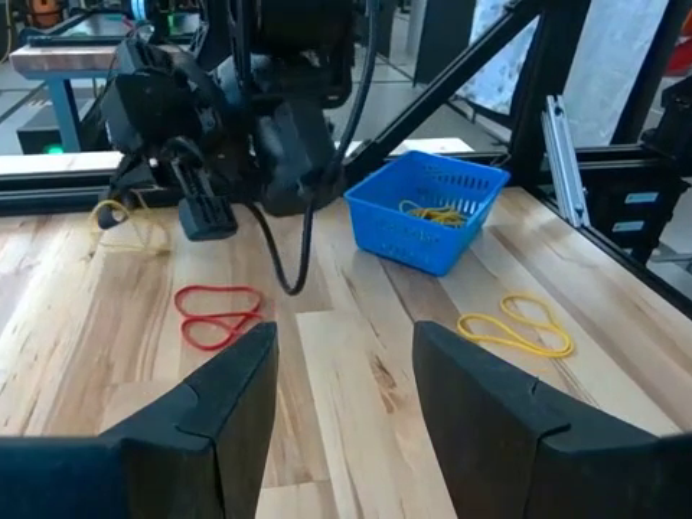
depth to the spot at (552, 405): 6.9 cm
Euclidean the spot at (235, 434)–the spot at (353, 381): 25.9 cm
camera-to-spot at (316, 453) distance: 26.9 cm
